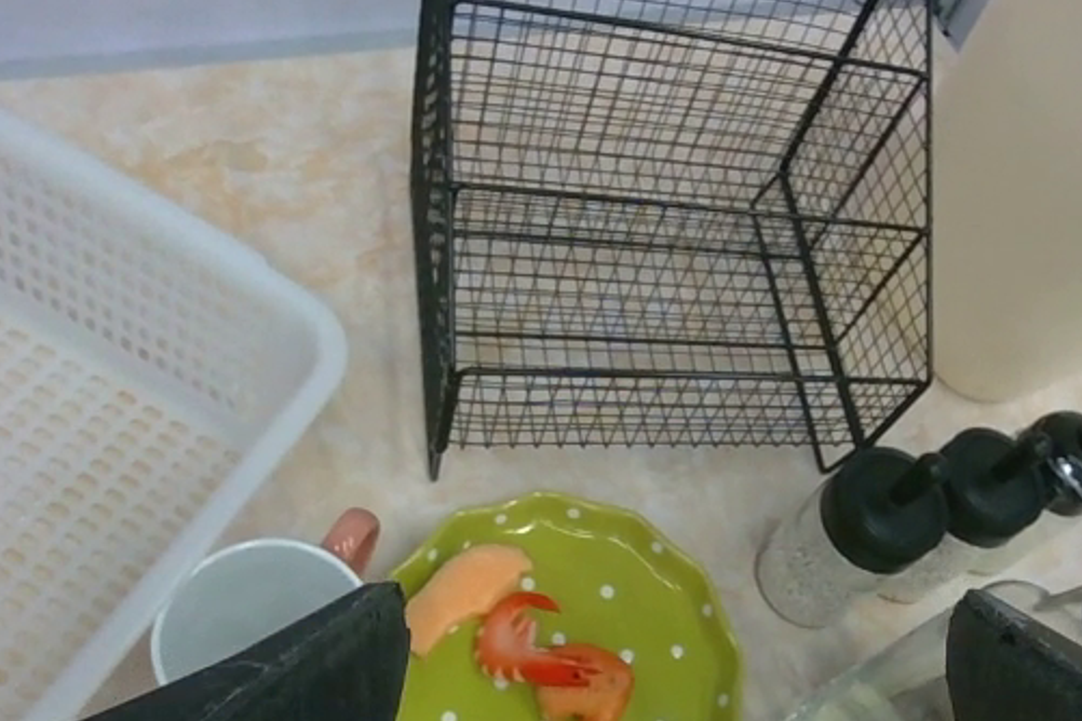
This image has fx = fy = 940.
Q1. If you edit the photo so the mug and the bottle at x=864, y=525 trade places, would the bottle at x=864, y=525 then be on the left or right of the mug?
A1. left

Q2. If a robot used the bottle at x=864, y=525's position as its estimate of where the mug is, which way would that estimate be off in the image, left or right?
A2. right

